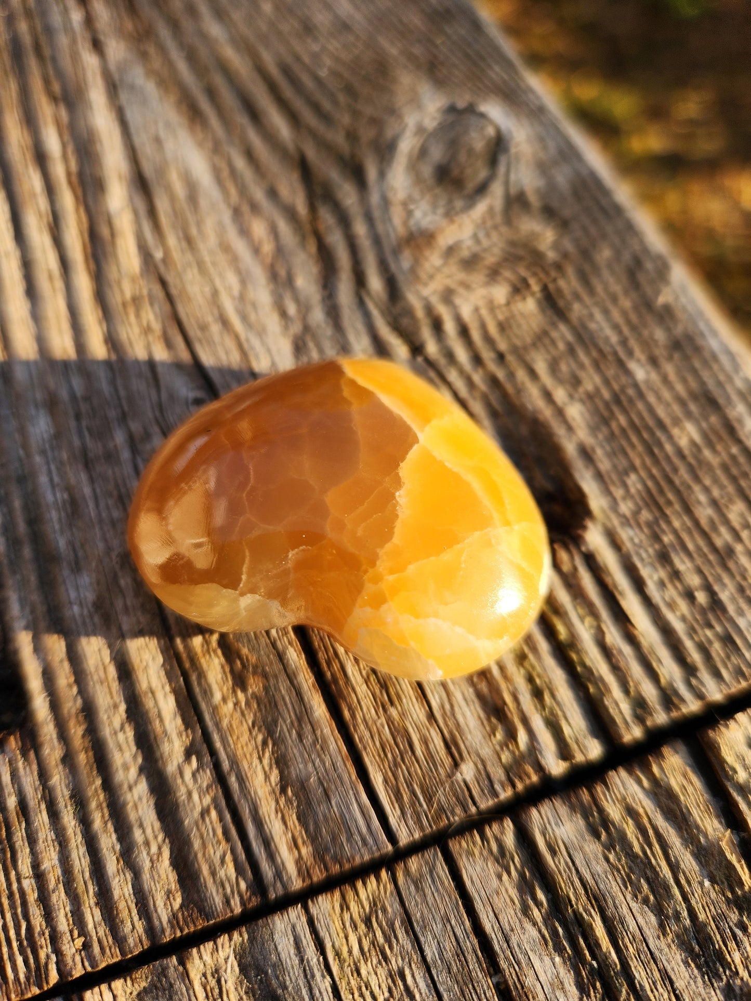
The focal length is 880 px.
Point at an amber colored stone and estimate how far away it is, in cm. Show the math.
Position in the image: (344, 521)
Opposite edges: (143, 476), (549, 565)
Span in pixels = sqrt((549 - 143)^2 + (565 - 476)^2) = 416 px
Physical span: about 6.2 cm
Depth = focal length * physical span / span in pixels = 880 * 6.2 / 416 = 13.1 cm
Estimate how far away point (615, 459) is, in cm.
15.6
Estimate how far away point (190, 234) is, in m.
0.170
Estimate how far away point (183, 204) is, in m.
0.172
